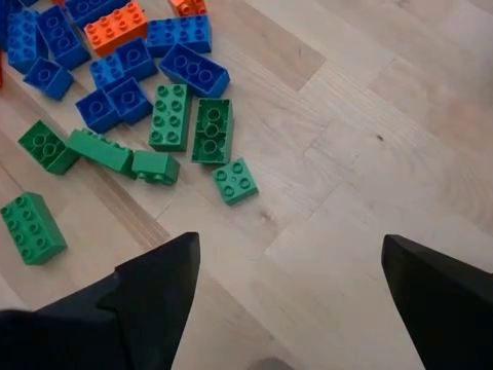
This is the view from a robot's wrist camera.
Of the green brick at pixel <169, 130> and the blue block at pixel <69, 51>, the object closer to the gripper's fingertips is the green brick.
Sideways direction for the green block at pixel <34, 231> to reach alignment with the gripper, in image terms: right.
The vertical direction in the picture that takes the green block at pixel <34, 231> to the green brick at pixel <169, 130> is up.
